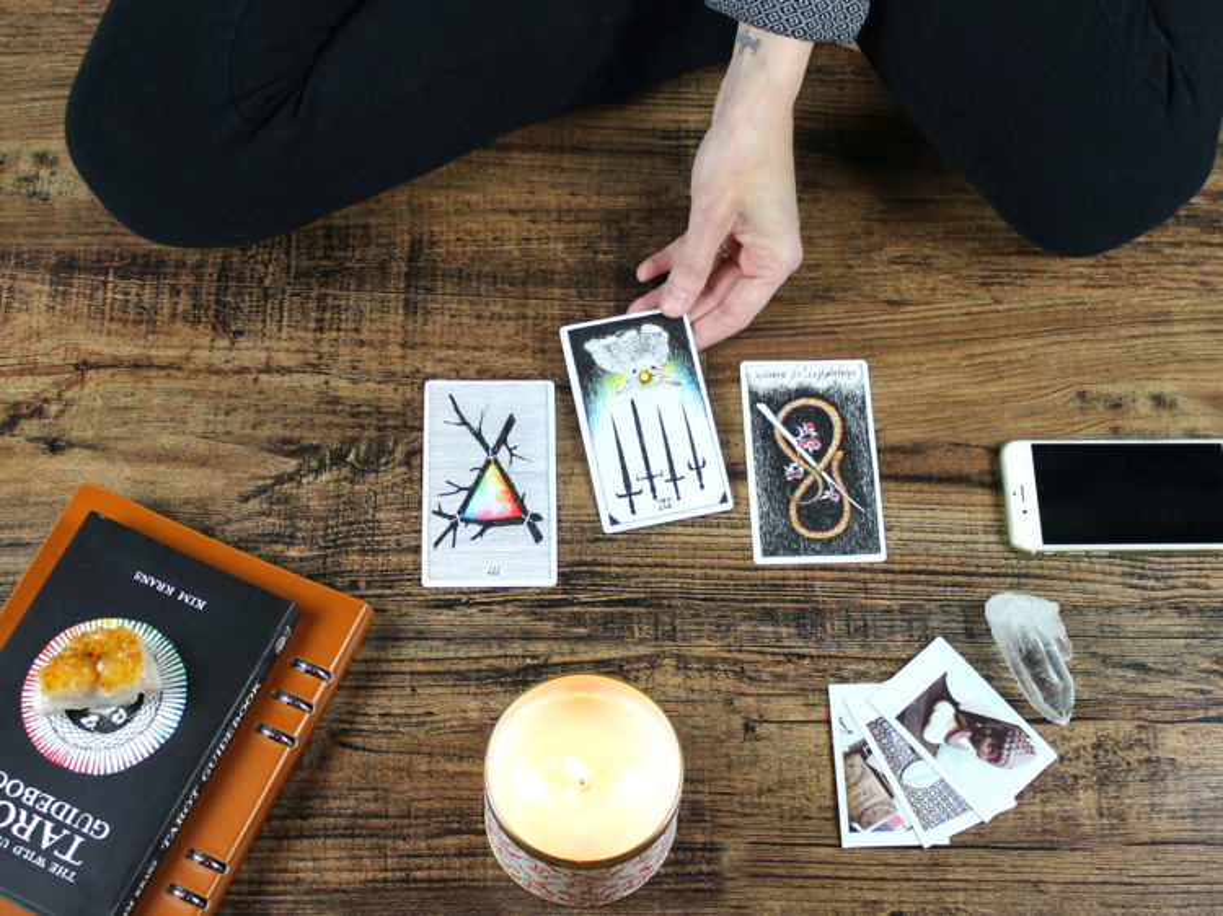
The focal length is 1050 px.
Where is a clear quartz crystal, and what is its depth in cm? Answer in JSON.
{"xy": [1034, 651], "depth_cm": 59.7}
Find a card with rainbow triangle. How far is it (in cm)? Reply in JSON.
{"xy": [490, 484], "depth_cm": 61.5}
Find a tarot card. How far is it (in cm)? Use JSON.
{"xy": [644, 421], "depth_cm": 62.9}
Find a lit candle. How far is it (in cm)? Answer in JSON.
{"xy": [582, 789], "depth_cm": 49.2}
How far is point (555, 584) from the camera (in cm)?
60.7
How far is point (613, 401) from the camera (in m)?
0.630
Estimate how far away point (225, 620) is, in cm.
55.0
